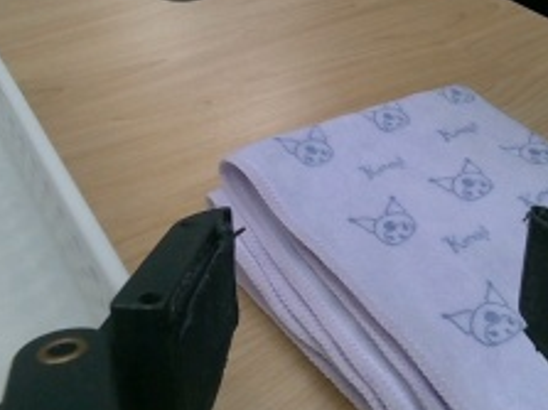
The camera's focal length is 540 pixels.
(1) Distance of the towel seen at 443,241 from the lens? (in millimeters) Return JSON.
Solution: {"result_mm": 225}
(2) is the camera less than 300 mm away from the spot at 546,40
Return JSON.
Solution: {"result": false}
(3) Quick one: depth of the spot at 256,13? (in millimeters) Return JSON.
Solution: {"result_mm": 439}
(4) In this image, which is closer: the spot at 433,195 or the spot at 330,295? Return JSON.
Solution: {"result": "spot at 330,295"}
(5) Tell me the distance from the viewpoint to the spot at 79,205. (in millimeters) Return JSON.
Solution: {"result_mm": 165}
